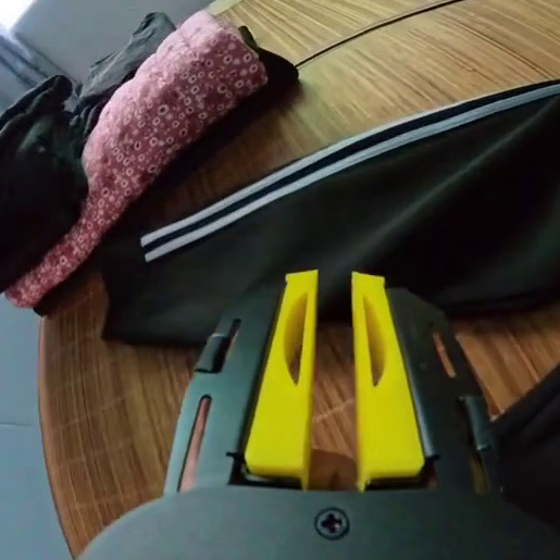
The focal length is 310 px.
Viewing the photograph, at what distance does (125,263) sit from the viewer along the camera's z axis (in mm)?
460

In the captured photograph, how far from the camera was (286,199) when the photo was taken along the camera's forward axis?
36.2cm

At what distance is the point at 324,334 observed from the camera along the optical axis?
30.3 cm

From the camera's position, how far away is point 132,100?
424 millimetres

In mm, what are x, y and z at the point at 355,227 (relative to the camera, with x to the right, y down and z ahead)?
(76, -54, 305)

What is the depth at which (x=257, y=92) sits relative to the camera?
43.6 centimetres

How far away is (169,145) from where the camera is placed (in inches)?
17.23

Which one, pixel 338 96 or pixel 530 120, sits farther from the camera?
pixel 338 96

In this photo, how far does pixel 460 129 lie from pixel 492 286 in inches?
7.48

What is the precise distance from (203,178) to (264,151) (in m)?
0.11

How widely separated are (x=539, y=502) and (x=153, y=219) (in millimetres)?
627

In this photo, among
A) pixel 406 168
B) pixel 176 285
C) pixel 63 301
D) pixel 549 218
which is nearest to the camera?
pixel 549 218

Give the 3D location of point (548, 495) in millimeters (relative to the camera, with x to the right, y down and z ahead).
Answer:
(196, 167, 136)

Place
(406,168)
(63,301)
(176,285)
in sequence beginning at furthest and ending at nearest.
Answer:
(63,301)
(176,285)
(406,168)

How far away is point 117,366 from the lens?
17.21 inches

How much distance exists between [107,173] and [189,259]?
8.60 inches

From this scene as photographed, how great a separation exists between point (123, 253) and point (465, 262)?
47.3 cm

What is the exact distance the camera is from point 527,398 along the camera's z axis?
18.5cm

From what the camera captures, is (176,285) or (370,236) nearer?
(370,236)

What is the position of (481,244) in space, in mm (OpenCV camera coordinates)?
(180, -34, 236)

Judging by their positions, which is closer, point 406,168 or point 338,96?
point 406,168

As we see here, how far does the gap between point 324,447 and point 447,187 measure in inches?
10.65

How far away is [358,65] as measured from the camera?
41.7 centimetres
